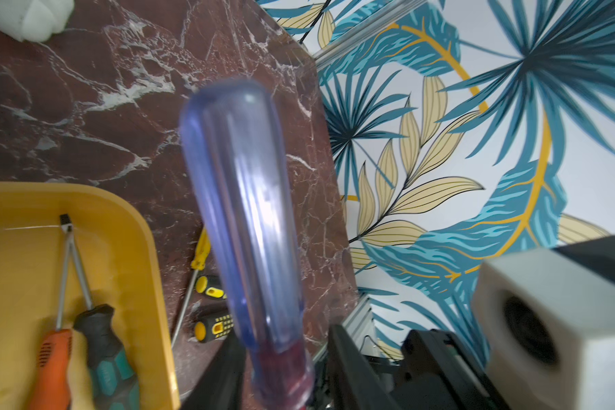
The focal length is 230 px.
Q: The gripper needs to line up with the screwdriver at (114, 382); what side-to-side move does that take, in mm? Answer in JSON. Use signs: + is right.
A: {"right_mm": -136}
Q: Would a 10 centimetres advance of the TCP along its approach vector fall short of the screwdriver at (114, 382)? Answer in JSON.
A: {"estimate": false}
